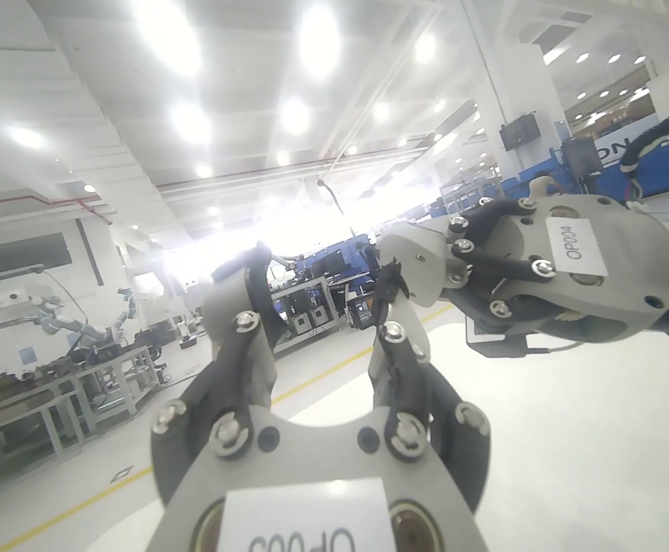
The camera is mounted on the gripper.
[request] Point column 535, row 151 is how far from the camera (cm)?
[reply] Depth: 536.1 cm.
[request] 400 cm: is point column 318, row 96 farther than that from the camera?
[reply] Yes
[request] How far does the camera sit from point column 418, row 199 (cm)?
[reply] It's 738.5 cm away.
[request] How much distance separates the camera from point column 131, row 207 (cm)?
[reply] The camera is 679.5 cm from point column 131, row 207.
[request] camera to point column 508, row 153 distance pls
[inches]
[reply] Roughly 226.6 in from the viewpoint.
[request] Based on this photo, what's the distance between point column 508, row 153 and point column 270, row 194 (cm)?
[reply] Just about 682.0 cm.
